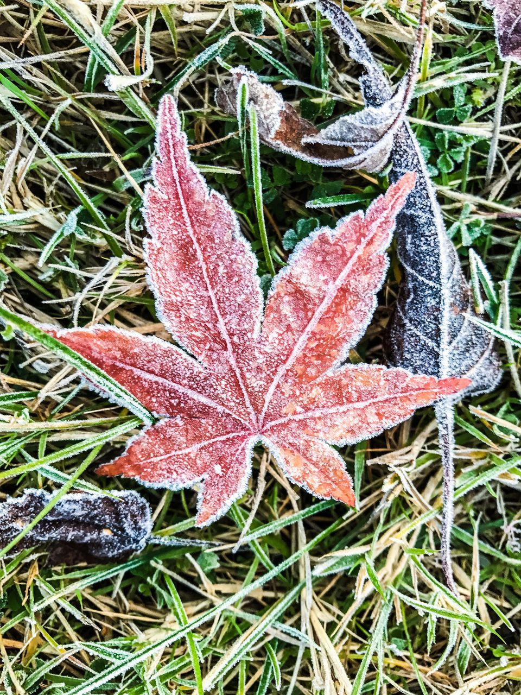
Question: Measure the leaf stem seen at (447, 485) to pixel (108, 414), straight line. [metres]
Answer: 0.058 m

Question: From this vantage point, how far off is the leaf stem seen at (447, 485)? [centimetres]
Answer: 12.1 cm

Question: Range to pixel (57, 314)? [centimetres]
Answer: 12.9 cm

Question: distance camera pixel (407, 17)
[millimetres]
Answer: 119 mm

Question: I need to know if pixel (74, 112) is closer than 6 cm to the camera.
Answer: No

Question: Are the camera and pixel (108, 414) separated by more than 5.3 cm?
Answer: Yes

